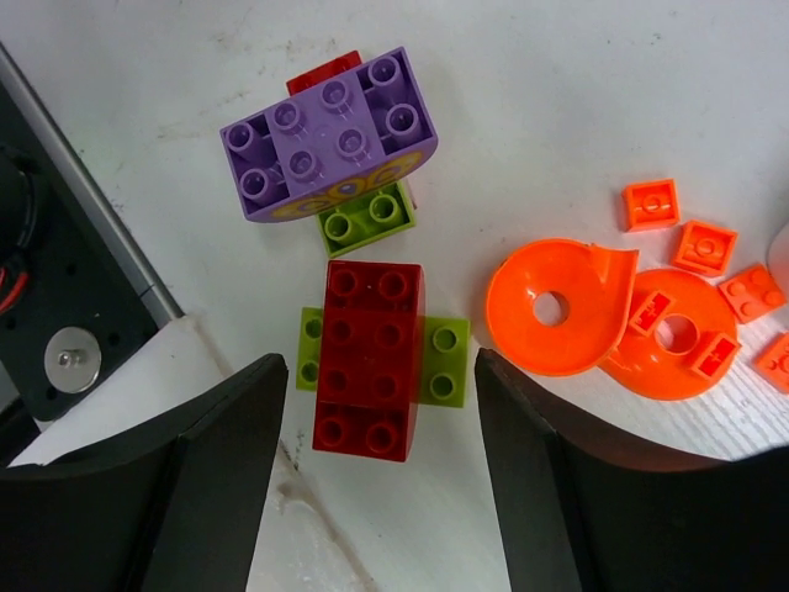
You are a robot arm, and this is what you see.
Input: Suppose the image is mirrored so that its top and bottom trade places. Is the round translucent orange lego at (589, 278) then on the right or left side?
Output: right
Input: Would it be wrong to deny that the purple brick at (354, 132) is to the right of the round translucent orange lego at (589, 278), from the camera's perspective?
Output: no
